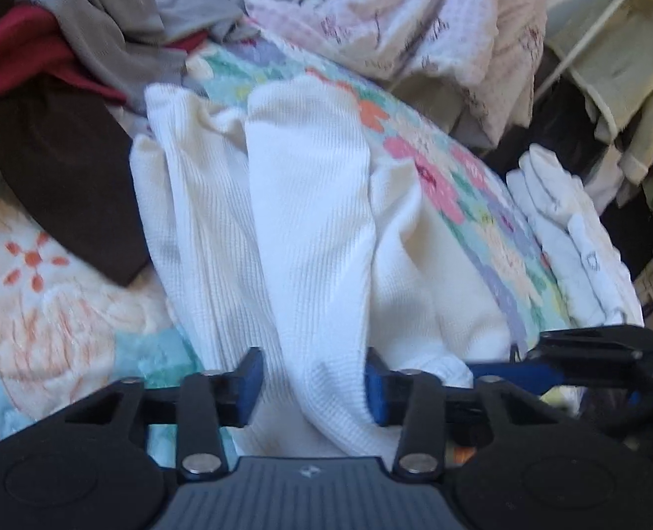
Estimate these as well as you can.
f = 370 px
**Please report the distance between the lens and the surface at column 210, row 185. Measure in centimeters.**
22.9 centimeters.

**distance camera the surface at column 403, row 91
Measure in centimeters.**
98.4 centimeters.

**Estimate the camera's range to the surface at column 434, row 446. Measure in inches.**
2.6 inches.

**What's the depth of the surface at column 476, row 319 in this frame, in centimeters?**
26.7 centimeters.

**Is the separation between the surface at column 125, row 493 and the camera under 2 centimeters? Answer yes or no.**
No.

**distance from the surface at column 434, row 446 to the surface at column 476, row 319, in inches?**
8.7 inches.

